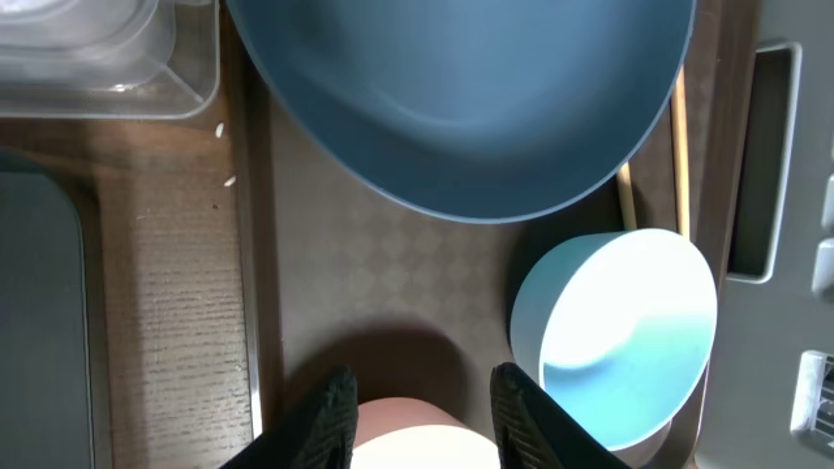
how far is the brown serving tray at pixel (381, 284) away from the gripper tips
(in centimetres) 11.8
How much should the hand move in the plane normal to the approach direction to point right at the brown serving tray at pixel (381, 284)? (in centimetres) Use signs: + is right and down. -1.9, 4.3
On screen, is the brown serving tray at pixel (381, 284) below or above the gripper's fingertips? above
